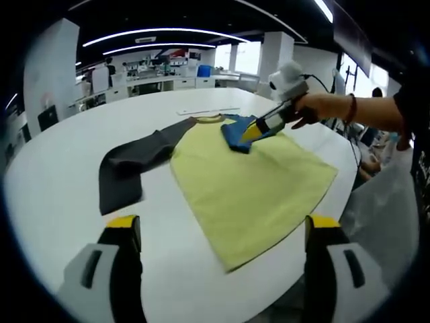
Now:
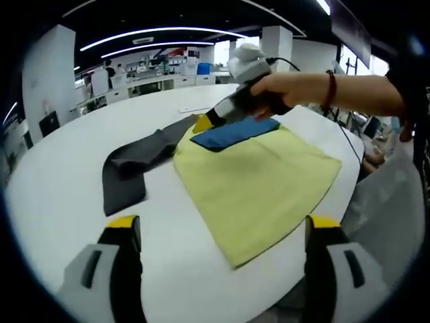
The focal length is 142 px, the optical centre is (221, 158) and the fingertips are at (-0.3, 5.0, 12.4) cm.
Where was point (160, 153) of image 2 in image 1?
[158, 154]
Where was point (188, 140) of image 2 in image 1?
[186, 143]
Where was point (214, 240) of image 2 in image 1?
[209, 243]
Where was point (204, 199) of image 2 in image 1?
[200, 202]
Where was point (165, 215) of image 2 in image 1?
[162, 217]
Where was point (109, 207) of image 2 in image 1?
[104, 206]
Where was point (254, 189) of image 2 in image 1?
[251, 193]
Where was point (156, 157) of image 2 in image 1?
[154, 158]
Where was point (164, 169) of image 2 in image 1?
[161, 171]
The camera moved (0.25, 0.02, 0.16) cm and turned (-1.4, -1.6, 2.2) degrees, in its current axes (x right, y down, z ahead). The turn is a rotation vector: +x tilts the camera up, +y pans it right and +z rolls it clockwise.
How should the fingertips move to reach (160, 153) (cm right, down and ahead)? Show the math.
Match in image 1: (158, 154)
Lens distortion: small
Without the rotation = (158, 154) rotated by (1.4, 1.6, -2.2) degrees = (162, 153)
Parallax in x = 162 - 160 = 2 px, too small to triangulate
Depth by eye ≈ 27.9 cm
Right of the camera ≈ -12.6 cm
Down from the camera ≈ -1.1 cm
Offset = (right, down, depth) - fingertips = (-12.6, -1.1, 27.9) - (-0.3, 5.0, 12.4) = (-12.3, -6.1, 15.5) cm
Between the fingers? no
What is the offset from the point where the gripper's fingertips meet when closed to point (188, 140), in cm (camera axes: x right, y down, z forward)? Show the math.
Match in image 1: (186, 143)
Lens distortion: small
Without the rotation = (186, 143) rotated by (1.4, 1.6, -2.2) degrees = (189, 141)
Parallax in x = 189 - 188 = 1 px, too small to triangulate
Depth by eye ≈ 34.5 cm
Right of the camera = (x - centre x) × depth / focal length = (188 - 221) × 34.5 / 142 = -8.0 cm
Down from the camera = (y - centre y) × depth / focal length = (140 - 158) × 34.5 / 142 = -4.4 cm
Offset = (right, down, depth) - fingertips = (-8.0, -4.4, 34.5) - (-0.3, 5.0, 12.4) = (-7.7, -9.4, 22.1) cm
Between the fingers? no
